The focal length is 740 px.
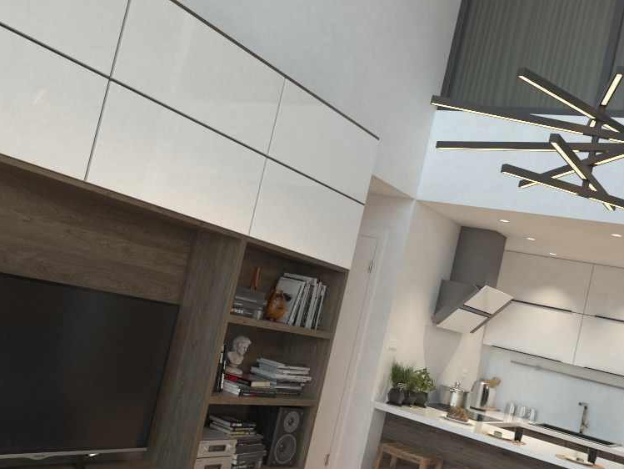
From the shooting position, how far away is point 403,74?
17.1 feet

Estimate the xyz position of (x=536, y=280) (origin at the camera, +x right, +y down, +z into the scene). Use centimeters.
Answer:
(213, 44, 714)

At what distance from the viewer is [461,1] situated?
229 inches

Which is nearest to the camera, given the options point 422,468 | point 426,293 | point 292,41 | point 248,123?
point 248,123

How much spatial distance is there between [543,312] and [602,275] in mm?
618

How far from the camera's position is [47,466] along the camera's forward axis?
305cm

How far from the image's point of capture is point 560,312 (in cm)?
696

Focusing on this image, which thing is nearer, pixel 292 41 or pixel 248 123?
pixel 248 123

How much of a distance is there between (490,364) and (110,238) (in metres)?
5.24

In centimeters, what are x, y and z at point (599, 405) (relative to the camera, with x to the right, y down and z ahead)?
(265, 159, 692)

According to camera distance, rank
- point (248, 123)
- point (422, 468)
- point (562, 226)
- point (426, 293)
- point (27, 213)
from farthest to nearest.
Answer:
point (426, 293), point (562, 226), point (422, 468), point (248, 123), point (27, 213)

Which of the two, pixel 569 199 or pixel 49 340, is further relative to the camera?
pixel 569 199

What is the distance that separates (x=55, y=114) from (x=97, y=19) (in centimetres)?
38

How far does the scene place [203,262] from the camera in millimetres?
3572

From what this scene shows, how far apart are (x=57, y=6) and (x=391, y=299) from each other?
3.66 metres

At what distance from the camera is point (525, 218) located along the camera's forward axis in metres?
5.40

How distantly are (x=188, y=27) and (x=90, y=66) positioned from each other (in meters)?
0.53

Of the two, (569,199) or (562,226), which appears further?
(562,226)

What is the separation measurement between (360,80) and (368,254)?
4.97ft

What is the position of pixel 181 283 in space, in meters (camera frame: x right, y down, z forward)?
(-0.65, 0.24, 3.62)

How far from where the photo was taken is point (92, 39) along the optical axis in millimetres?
2599

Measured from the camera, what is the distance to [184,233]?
11.8ft

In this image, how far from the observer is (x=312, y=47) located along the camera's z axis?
428cm
